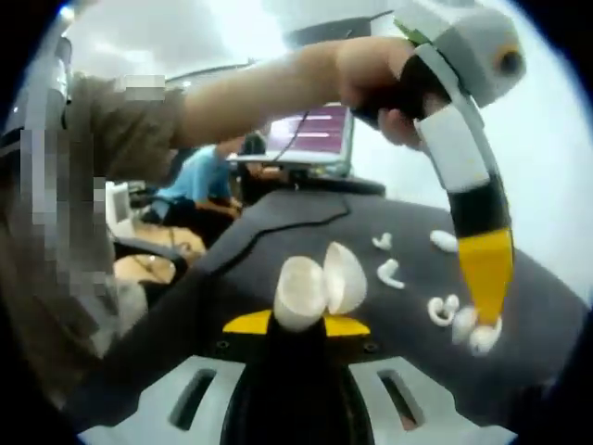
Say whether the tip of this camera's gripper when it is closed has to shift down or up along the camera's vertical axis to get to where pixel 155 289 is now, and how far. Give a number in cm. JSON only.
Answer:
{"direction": "down", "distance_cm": 9.2}

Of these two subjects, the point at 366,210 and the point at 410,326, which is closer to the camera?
the point at 410,326

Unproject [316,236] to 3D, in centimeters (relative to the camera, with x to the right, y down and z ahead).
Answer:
(2.7, 1.8, 27.3)

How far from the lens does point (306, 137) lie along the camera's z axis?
766 millimetres

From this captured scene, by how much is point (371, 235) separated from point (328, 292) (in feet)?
0.715

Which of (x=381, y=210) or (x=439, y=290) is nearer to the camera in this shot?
(x=439, y=290)

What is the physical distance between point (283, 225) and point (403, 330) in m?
0.231

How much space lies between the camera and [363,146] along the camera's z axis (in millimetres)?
1813

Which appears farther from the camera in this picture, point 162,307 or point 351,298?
point 162,307

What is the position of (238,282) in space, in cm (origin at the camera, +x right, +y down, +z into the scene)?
(-5.0, 5.0, 15.7)

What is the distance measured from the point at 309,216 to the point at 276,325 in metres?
0.280

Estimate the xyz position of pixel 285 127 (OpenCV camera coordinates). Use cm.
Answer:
(-5.2, -43.5, 81.3)

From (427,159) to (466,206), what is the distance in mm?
975

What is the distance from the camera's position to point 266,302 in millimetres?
136

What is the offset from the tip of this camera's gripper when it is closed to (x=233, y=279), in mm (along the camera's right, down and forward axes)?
(-67, -7, 32)

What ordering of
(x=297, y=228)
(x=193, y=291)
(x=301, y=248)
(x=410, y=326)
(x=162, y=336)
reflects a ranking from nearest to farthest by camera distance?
(x=162, y=336) → (x=410, y=326) → (x=193, y=291) → (x=301, y=248) → (x=297, y=228)

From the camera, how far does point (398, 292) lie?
151 mm

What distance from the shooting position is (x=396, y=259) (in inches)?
8.52

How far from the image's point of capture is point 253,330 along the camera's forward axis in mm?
82

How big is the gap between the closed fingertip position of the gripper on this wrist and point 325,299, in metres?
0.037

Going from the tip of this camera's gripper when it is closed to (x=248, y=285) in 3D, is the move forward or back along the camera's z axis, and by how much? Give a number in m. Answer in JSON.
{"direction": "forward", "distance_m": 0.027}

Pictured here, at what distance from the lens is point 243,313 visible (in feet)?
0.399

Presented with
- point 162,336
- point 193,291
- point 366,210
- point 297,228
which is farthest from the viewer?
point 366,210

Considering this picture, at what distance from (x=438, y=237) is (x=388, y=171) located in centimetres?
114.0

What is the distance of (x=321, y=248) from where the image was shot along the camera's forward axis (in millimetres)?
235

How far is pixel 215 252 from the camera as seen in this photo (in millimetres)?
205

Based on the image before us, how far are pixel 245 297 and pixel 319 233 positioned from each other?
0.554 ft
